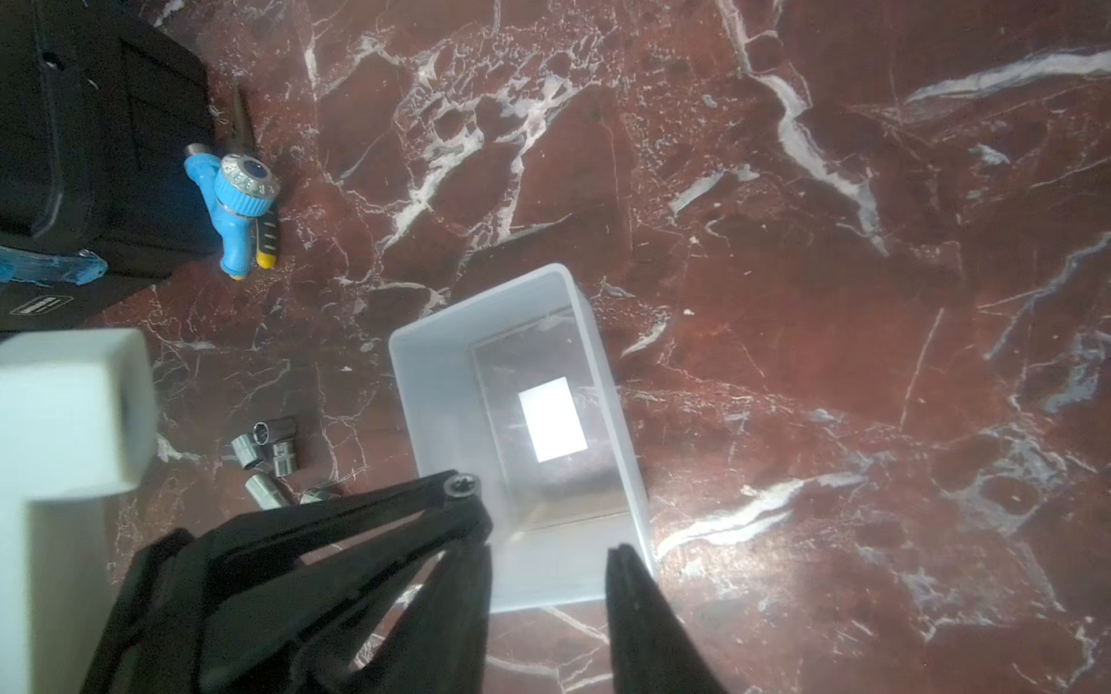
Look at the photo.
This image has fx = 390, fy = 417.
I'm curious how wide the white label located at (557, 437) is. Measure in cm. 3.5
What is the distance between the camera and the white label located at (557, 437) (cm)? 25.8
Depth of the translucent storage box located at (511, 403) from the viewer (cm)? 27.0
